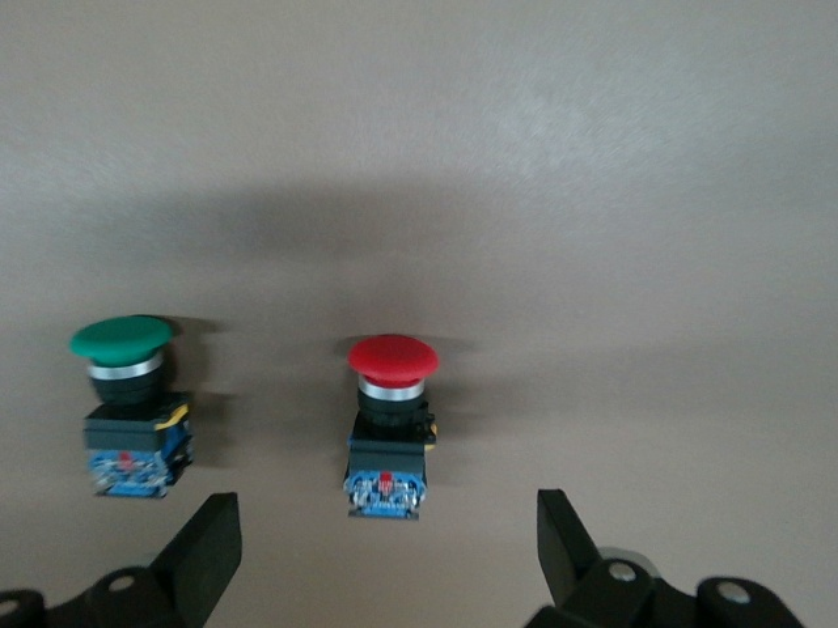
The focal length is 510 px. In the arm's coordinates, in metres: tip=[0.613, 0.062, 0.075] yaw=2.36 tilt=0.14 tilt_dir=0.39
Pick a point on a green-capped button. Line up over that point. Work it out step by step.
Green-capped button: at (123, 340)
Where the gripper would land: (402, 424)
Gap right in the image ≈ -0.117 m
Gap up in the image ≈ 0.038 m
Image right, in the arm's axes = (cos(yaw), sin(yaw)) = (cos(2.36), sin(2.36)) = (-0.710, 0.704)
Image up, in the arm's axes = (-sin(yaw), cos(yaw)) = (-0.704, -0.710)
Move = gap right · image right + gap up · image up = -0.117 · (-0.710, 0.704) + 0.038 · (-0.704, -0.710) = (0.056, -0.109) m
Goal = tip + move = (0.613, 0.062) + (0.056, -0.109) = (0.669, -0.047) m
Distance to move = √(0.056² + (-0.109)²) = 0.123 m
Lined up to begin with (within 0.02 m)? 0.123 ≥ 0.02, so no
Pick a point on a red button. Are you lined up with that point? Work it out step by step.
Red button: at (390, 360)
Where the gripper would land: (402, 424)
Gap right in the image ≈ -0.004 m
Gap up in the image ≈ 0.028 m
Image right, in the arm's axes = (cos(yaw), sin(yaw)) = (cos(2.36), sin(2.36)) = (-0.710, 0.704)
Image up, in the arm's axes = (-sin(yaw), cos(yaw)) = (-0.704, -0.710)
Move = gap right · image right + gap up · image up = -0.004 · (-0.710, 0.704) + 0.028 · (-0.704, -0.710) = (-0.017, -0.023) m
Goal = tip + move = (0.613, 0.062) + (-0.017, -0.023) = (0.596, 0.039) m
Distance to move = √((-0.017)² + (-0.023)²) = 0.029 m
Lined up (within 0.02 m)? 0.029 ≥ 0.02, so no
